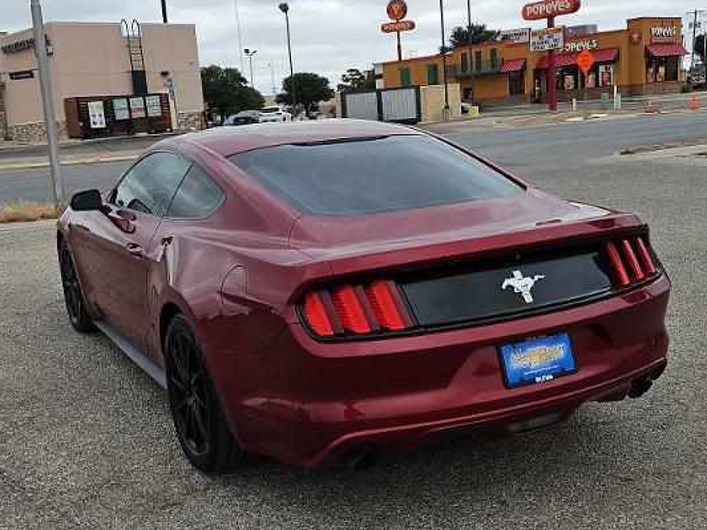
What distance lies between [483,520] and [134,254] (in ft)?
7.46

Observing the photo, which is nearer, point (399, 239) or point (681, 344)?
point (399, 239)

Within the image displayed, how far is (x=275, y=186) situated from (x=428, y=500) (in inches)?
59.3

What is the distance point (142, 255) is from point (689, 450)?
274cm

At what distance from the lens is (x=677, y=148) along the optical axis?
780 inches

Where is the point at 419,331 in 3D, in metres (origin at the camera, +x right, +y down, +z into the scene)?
(0.23, 0.23, 3.05)

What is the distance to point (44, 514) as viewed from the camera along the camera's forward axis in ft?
11.7

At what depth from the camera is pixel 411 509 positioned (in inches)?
135

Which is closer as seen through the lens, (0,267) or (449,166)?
(449,166)

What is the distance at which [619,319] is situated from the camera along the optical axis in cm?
339

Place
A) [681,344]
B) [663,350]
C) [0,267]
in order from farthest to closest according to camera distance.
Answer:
[0,267] > [681,344] > [663,350]

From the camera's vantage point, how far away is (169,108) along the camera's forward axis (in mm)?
55376

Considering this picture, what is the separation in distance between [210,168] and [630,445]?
7.65 ft

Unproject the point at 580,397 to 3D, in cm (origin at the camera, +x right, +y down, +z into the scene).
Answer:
(86, 50, 328)

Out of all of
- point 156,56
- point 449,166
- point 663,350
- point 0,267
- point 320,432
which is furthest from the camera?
point 156,56

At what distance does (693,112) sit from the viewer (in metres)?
40.1

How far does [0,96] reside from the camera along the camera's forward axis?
63589 millimetres

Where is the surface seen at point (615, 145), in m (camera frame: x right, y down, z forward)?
(6.87, -3.13, 22.72)

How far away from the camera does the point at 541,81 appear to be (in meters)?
76.3

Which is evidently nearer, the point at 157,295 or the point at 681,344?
the point at 157,295

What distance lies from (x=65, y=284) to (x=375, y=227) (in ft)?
12.9

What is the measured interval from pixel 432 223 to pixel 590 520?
1283mm

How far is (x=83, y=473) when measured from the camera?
396 centimetres
